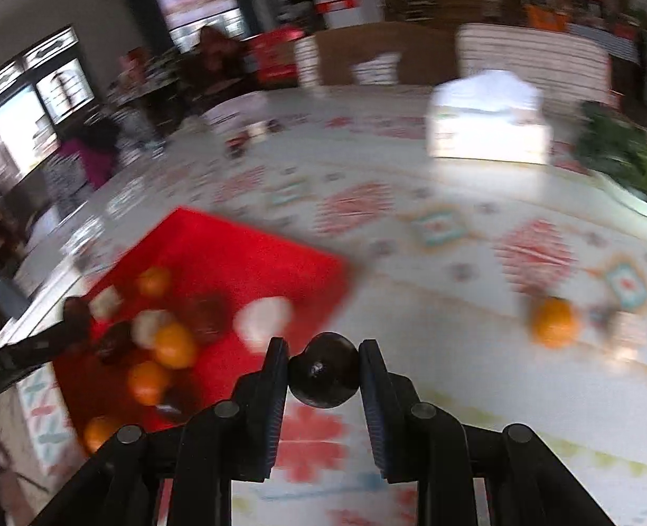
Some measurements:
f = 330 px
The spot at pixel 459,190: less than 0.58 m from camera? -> yep
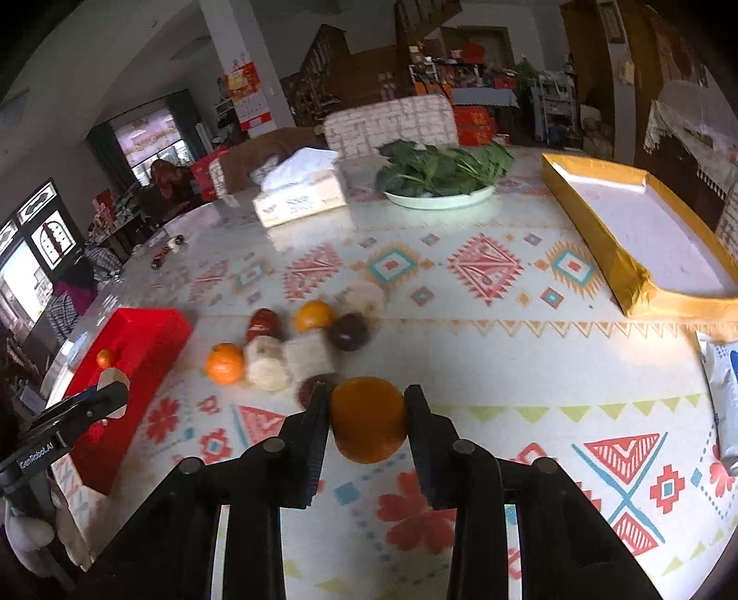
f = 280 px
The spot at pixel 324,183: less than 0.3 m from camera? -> nope
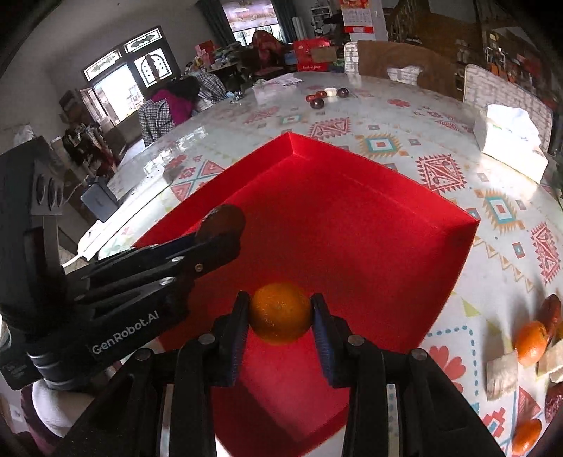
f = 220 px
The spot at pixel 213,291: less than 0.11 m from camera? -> nope
